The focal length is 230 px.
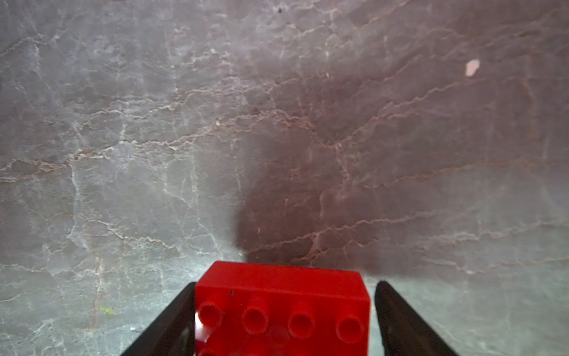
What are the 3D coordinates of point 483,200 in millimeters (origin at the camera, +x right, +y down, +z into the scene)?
(95, 10, 107)

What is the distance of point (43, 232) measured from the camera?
0.437 feet

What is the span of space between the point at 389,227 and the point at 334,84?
0.07 m

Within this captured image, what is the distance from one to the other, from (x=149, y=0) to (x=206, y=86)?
5.0 centimetres

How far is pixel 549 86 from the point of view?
0.10 metres

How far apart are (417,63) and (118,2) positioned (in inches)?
6.01

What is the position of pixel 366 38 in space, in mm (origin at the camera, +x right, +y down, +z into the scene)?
(39, -62, 104)

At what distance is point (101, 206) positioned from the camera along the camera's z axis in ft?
0.42

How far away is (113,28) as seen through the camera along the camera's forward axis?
116mm

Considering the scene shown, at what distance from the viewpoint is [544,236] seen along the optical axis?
0.11 metres

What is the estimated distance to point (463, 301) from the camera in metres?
0.11

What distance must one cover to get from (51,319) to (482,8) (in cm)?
27.5

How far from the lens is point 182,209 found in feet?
0.40

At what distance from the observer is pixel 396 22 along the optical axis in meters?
0.10

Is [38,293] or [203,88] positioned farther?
[38,293]

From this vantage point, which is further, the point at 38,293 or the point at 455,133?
the point at 38,293

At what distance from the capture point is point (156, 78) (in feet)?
0.38

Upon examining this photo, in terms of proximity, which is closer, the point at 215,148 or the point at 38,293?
the point at 215,148

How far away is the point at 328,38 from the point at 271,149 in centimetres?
5.7

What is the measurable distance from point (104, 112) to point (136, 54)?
0.112 ft

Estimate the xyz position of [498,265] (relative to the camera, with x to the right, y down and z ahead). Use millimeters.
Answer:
(104, 39, 109)
